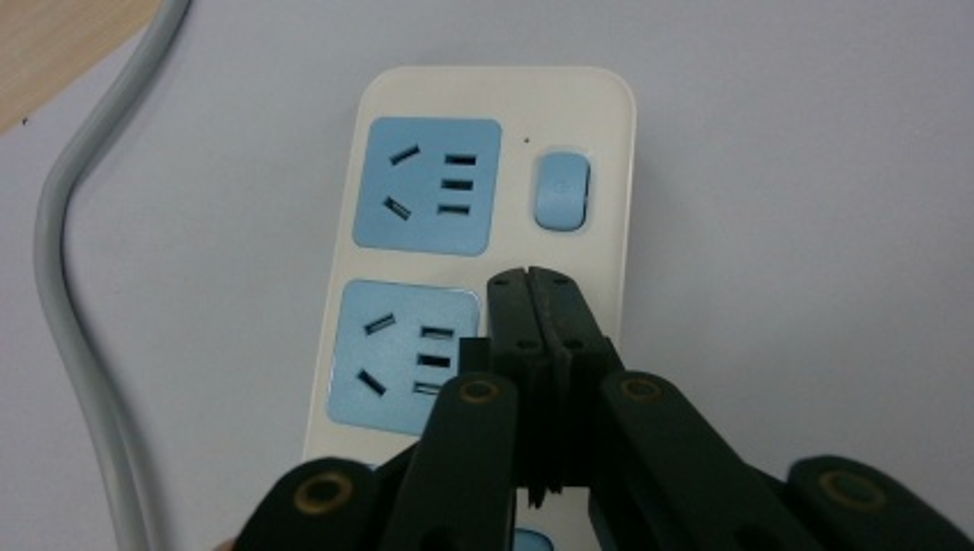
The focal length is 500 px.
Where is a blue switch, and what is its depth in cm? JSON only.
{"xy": [561, 191], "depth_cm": 11.3}
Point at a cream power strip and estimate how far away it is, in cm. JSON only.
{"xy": [495, 97], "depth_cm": 12.1}
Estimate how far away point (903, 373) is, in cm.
12.2
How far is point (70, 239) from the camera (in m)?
0.175
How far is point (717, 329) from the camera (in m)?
0.131
